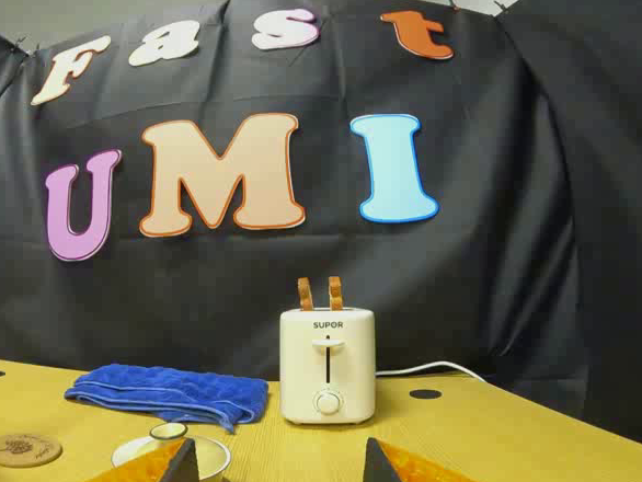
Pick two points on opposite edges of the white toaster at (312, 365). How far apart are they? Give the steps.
True span ≈ 13.0 cm
Edges: (279, 365), (375, 365)
Span in pixels = 375 − 279 = 96 px
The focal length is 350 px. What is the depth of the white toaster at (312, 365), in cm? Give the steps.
Depth = focal length × true span / span in pixels = 350 × 13.0 / 96 = 47.4 cm
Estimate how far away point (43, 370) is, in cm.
69.3
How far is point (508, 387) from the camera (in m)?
0.733
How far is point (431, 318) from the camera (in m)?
0.743
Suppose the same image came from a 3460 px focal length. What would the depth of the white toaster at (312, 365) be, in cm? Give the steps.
Depth = focal length × true span / span in pixels = 3460 × 13.0 / 96 = 468.5 cm
